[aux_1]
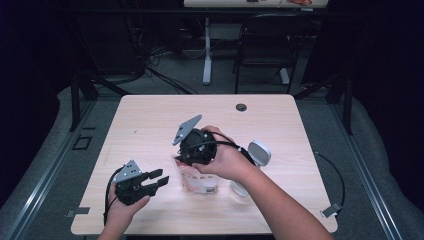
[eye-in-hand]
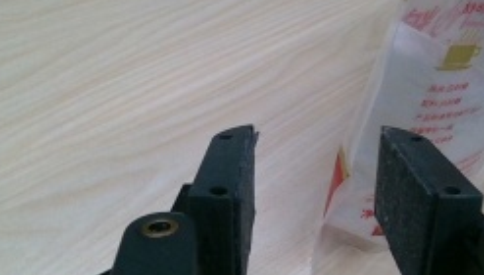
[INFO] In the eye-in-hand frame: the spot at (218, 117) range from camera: 273 millimeters
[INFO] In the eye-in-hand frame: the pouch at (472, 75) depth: 146 millimeters
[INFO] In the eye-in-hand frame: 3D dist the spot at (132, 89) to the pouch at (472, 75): 206 millimeters
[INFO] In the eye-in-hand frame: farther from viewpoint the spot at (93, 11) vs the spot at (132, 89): the spot at (93, 11)
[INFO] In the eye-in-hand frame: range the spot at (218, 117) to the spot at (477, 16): 169 millimeters
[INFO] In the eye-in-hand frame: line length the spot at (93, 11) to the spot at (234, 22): 107 millimeters
